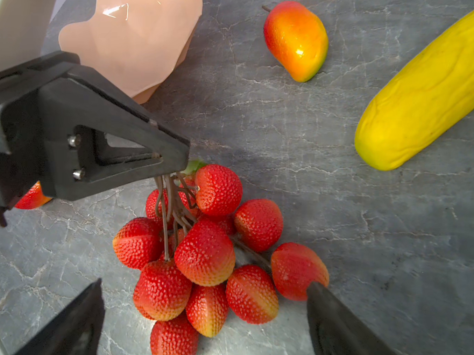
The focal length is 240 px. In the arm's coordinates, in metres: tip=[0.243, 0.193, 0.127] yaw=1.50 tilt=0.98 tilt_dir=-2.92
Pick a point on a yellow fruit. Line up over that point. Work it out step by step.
Yellow fruit: at (444, 82)
Going straight down, the gripper lands at: (249, 290)
Offset right in the image ~ 0.140 m
Offset up in the image ~ 0.111 m
Image right, in the arm's axes = (cos(yaw), sin(yaw)) = (cos(1.50), sin(1.50)) = (0.071, 0.997)
Image up, in the arm's axes = (-sin(yaw), cos(yaw)) = (-0.997, 0.071)
Move = offset right * image right + offset up * image up = 0.140 * (0.071, 0.997) + 0.111 * (-0.997, 0.071) = (-0.101, 0.147) m
Goal = tip + move = (0.243, 0.193) + (-0.101, 0.147) = (0.142, 0.340) m
Distance to move = sqrt((-0.101)**2 + 0.147**2) = 0.178 m
Lined up to begin with (within 0.02 m)? 0.178 >= 0.02, so no
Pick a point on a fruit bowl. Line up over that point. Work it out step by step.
Fruit bowl: at (132, 42)
Going straight down, the gripper lands at: (249, 290)
Offset right in the image ~ -0.162 m
Offset up in the image ~ 0.329 m
Image right, in the arm's axes = (cos(yaw), sin(yaw)) = (cos(1.50), sin(1.50)) = (0.071, 0.997)
Image up, in the arm's axes = (-sin(yaw), cos(yaw)) = (-0.997, 0.071)
Move = offset right * image right + offset up * image up = -0.162 * (0.071, 0.997) + 0.329 * (-0.997, 0.071) = (-0.340, -0.138) m
Goal = tip + move = (0.243, 0.193) + (-0.340, -0.138) = (-0.097, 0.055) m
Distance to move = sqrt((-0.340)**2 + (-0.138)**2) = 0.367 m
Lined up to begin with (within 0.02 m)? 0.367 >= 0.02, so no
